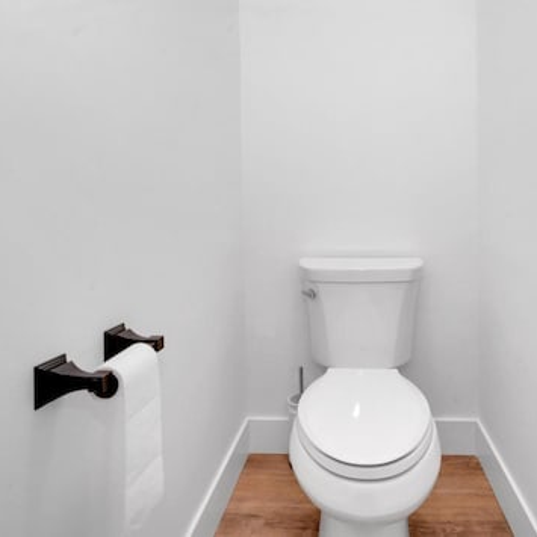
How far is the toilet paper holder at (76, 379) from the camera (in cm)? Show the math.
Edge pixels: (33, 392), (118, 379)
True size ≈ 11.9 cm
Size in pixels = √((118 - 33)² + (392 - 379)²) = 86 px
Focal length ≈ 490 px
Distance = focal length · true size / size in pixels = 490 · 11.9 / 86 = 67.8 cm
